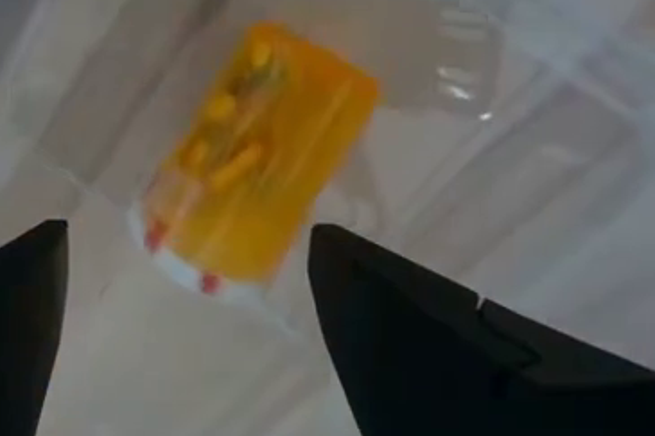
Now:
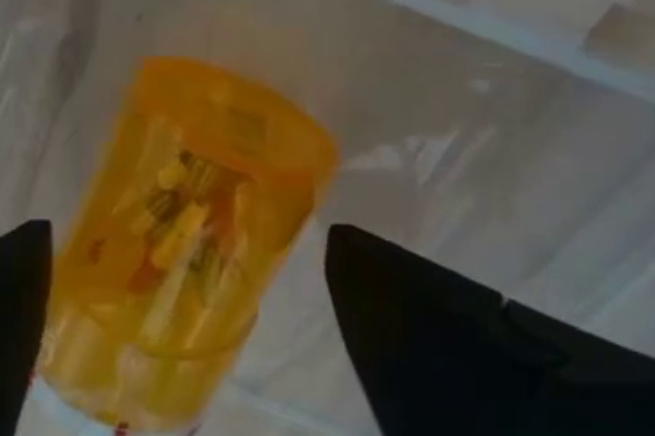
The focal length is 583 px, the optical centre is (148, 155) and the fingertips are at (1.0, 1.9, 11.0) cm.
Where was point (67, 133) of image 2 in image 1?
[189, 59]
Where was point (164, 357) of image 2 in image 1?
[232, 245]
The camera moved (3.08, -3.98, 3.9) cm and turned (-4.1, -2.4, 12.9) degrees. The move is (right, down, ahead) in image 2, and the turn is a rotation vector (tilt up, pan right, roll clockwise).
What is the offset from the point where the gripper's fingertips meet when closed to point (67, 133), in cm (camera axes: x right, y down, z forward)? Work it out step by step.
In image 1: (189, 59)
Lens distortion: small
Corrected for the turn = (189, 59) rotated by (4.1, 2.4, -12.9) degrees = (187, 6)
Disparity in y = 6 - 133 = -127 px
Pixels from centre = 6 - 155 = -149 px
Depth = (focal length × move down - pixels from centre × move ahead) / disparity = (583 × (-3.98) - (-149) × 3.9) / (-127) = (-2320.34 - (-581.1)) / (-127) = -1739.24 / (-127) = 13.7 cm
Right of the camera = (x - centre x) × depth / focal length = (67 - 148) × 13.7 / 583 = -1.9 cm
Down from the camera = (y - centre y) × depth / focal length = (133 - 155) × 13.7 / 583 = -0.5 cm
Offset = (right, down, depth) - fingertips = (-1.9, -0.5, 13.7) - (1.0, 1.9, 11.0) = (-2.9, -2.4, 2.7) cm
Between the fingers? no
